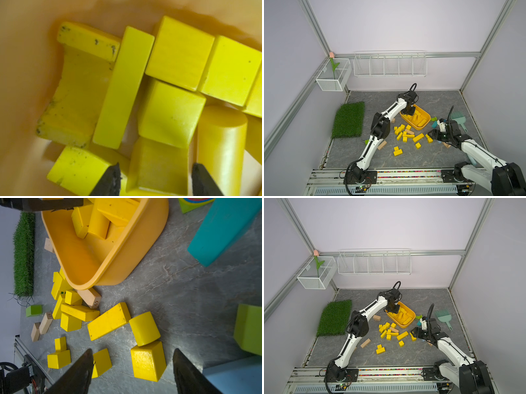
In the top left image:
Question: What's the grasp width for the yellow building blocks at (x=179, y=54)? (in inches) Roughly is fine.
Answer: 1 inch wide.

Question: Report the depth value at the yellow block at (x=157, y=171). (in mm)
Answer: Approximately 96 millimeters.

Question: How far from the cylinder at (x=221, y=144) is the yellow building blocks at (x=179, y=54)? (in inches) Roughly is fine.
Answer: Around 2 inches, point to point.

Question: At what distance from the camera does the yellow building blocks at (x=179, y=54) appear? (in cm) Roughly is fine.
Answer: About 9 centimeters from the camera.

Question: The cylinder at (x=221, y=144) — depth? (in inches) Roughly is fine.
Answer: I'd estimate 4 inches.

